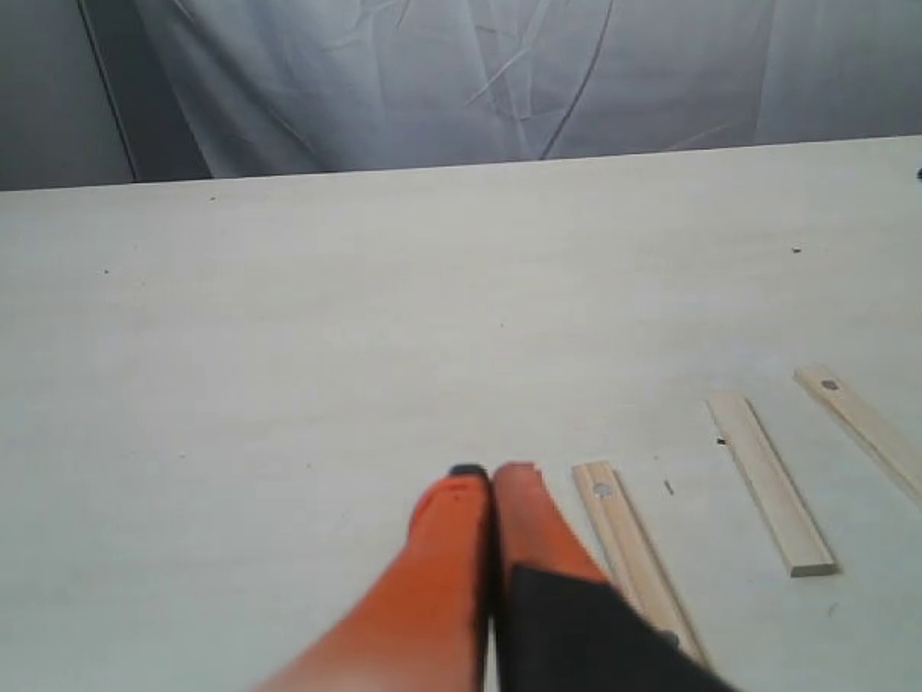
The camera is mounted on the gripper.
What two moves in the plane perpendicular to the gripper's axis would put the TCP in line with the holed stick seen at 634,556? Right 6.0 cm and down 13.2 cm.
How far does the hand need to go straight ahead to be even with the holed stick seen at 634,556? 16.0 cm.
